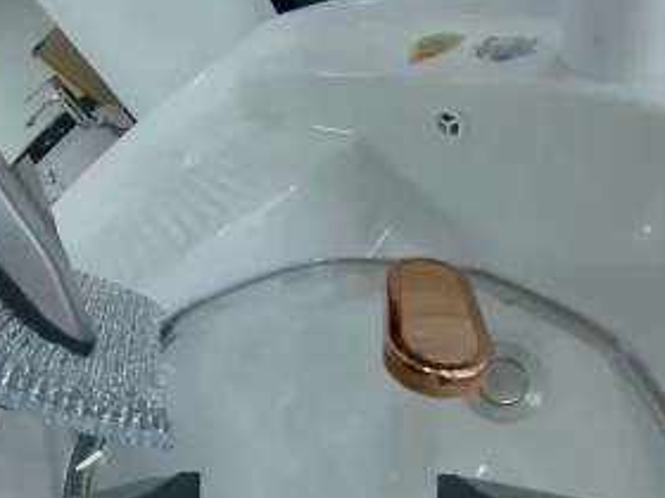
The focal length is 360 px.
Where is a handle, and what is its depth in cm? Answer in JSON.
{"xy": [433, 326], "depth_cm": 12.1}
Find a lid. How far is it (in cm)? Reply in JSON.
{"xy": [309, 420], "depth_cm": 26.3}
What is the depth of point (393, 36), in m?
0.252
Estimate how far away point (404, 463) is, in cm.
23.1
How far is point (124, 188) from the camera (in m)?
0.384
